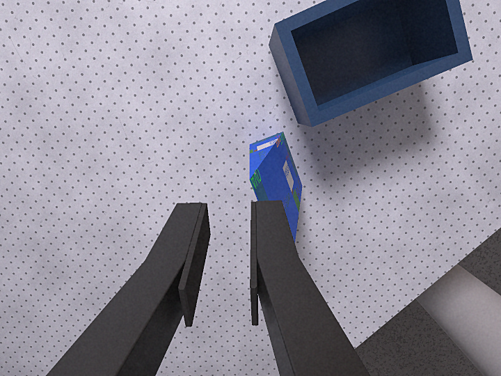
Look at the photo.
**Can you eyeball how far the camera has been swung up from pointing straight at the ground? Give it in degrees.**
14°

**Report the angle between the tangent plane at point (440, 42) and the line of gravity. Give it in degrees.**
0°

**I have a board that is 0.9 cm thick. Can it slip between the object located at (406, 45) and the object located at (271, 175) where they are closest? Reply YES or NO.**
YES

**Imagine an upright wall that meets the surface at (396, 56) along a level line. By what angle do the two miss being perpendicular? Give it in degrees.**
0°

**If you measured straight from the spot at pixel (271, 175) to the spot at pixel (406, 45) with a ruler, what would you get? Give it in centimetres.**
17.3 cm

